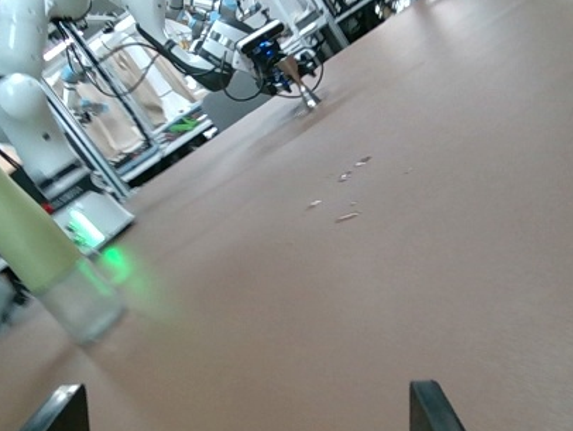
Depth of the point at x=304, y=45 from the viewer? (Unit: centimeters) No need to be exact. 115 cm
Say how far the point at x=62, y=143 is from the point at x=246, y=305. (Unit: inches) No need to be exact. 33 in
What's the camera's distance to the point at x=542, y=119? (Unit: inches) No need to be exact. 17 in
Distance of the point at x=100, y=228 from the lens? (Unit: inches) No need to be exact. 46 in
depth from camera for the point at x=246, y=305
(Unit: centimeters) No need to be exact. 47 cm
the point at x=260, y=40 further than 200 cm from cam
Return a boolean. false
